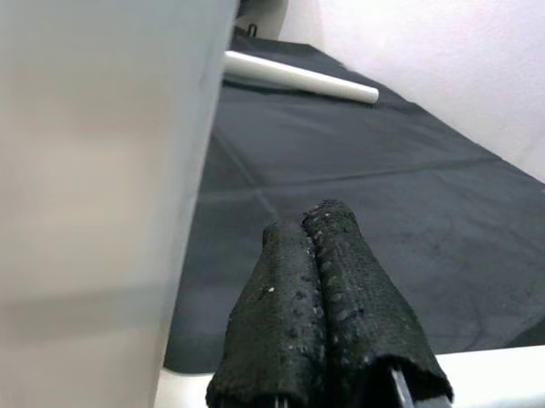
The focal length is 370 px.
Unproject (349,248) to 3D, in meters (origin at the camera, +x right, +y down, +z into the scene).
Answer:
(0.015, 0.009, 0.074)

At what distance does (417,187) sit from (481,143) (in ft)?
1.149

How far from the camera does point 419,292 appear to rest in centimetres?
27.5

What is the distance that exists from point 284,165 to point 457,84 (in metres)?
0.490

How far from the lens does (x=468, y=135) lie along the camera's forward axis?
27.22 inches

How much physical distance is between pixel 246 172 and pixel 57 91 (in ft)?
0.992

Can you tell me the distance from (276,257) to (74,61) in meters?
0.050

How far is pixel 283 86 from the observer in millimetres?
612

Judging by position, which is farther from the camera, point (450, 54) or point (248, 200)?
point (450, 54)

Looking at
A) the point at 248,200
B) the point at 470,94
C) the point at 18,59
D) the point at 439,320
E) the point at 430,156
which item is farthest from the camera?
the point at 470,94

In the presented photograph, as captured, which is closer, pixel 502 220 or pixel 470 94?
pixel 502 220

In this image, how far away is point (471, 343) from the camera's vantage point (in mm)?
243

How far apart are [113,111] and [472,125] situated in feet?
2.449

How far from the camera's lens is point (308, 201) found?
0.346 m

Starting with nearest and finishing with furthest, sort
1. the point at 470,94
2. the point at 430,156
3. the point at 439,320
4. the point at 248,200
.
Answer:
1. the point at 439,320
2. the point at 248,200
3. the point at 430,156
4. the point at 470,94

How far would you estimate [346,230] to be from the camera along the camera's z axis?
80 mm

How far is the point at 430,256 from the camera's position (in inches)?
12.40

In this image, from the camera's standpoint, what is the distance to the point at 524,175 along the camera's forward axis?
0.534 m

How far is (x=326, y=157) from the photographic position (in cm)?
43.2

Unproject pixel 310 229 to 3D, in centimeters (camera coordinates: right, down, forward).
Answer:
(0.9, 0.6, 8.7)

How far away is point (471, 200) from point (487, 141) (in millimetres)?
311

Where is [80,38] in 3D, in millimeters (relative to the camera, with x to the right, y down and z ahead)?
(-32, -28, 62)

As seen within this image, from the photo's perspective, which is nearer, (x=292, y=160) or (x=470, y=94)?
(x=292, y=160)
